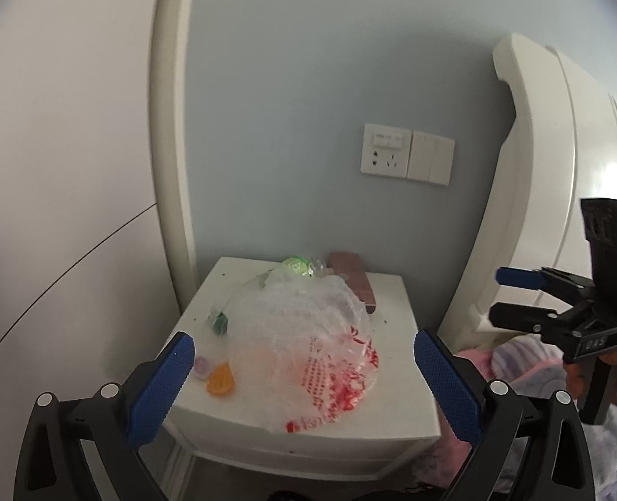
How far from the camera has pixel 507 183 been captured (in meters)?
0.351

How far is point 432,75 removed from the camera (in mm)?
363

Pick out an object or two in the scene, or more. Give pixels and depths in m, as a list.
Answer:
- white bedside table (398,297): 0.477 m
- socket panel (407,154): 0.445 m
- pale blue wall (306,104): 0.421 m

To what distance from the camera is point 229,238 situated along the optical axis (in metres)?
0.564

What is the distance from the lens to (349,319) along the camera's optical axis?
309mm

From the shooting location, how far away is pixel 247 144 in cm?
47.1

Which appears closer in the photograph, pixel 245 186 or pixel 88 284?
pixel 88 284

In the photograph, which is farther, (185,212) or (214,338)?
(185,212)

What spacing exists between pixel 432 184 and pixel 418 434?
16.75 inches

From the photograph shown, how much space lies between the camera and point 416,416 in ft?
0.883

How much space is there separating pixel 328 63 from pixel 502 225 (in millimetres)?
396

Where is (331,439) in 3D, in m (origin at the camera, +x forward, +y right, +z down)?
(0.249, 0.026, 0.211)

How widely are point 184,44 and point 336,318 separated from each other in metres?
0.536

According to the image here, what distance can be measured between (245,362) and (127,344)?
0.273 metres

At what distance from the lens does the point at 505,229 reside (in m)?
0.355

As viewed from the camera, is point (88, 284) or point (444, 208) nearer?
point (88, 284)

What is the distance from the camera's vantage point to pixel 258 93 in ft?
1.367

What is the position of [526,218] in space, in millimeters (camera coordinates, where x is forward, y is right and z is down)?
(304, 325, -52)
